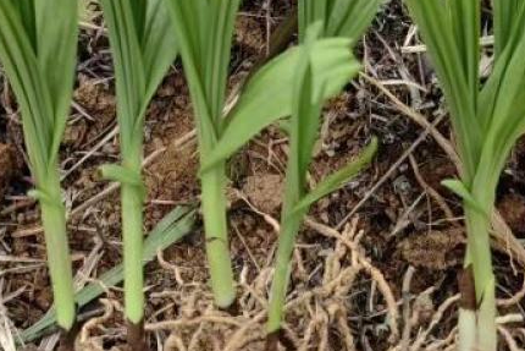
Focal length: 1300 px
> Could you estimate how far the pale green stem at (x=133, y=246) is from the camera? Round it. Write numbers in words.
Forty-one centimetres.
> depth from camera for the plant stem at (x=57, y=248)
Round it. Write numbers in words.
Forty-one centimetres.
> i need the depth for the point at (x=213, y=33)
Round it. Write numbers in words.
Thirty-nine centimetres.
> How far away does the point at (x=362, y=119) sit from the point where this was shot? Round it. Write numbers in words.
Fifty centimetres.
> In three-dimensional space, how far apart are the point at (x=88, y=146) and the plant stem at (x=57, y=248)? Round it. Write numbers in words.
Ten centimetres.
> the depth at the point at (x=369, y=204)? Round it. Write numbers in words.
Forty-eight centimetres.
